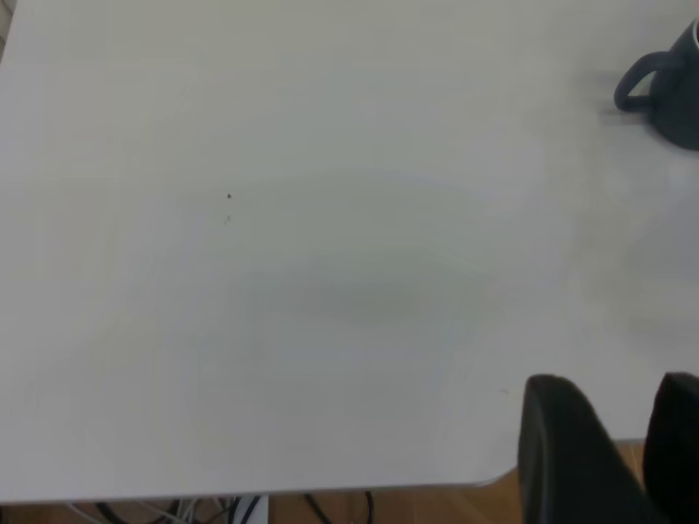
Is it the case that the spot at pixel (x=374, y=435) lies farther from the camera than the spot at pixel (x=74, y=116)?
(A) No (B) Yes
(A) No
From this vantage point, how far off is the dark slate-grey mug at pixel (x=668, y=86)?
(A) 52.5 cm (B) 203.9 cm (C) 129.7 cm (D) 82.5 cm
(A) 52.5 cm
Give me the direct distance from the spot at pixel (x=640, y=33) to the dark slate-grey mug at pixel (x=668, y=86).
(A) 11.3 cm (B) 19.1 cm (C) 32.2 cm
(A) 11.3 cm
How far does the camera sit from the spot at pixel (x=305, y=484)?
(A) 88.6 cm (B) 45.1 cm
(B) 45.1 cm
